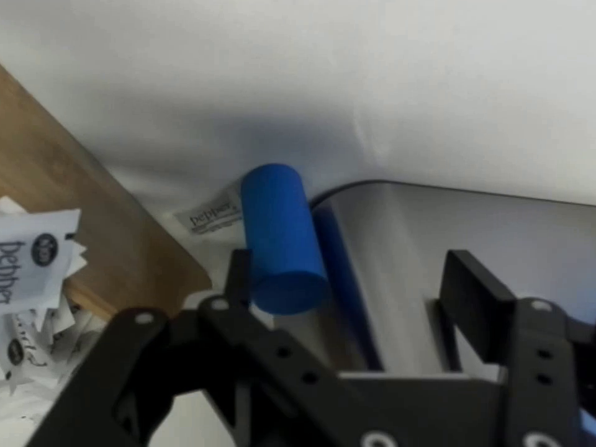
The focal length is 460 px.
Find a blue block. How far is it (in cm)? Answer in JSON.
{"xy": [280, 236], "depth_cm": 17.4}
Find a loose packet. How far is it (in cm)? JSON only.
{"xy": [210, 216], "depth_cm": 22.4}
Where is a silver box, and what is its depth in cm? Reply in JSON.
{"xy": [532, 230], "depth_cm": 21.9}
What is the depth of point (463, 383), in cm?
9.4
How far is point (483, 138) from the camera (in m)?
0.206
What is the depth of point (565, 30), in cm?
17.1
